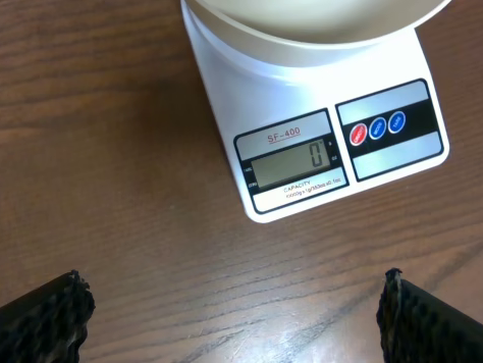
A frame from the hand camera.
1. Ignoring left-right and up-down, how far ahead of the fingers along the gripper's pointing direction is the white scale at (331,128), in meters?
approx. 0.146 m
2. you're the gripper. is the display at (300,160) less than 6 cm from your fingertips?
no
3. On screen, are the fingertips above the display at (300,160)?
no
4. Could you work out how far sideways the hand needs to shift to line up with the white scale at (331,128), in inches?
right: 2.5 in
